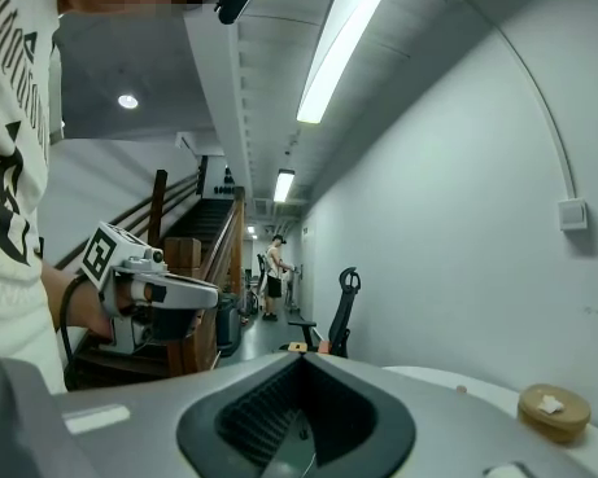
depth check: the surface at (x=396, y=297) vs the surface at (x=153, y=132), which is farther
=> surface at (x=153, y=132)
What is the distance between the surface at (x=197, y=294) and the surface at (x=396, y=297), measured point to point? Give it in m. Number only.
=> 1.25
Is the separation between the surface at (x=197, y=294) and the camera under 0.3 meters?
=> yep
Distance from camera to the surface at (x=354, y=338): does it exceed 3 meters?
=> nope
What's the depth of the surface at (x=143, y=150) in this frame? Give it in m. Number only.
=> 2.57
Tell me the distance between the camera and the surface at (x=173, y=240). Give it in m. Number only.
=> 0.94
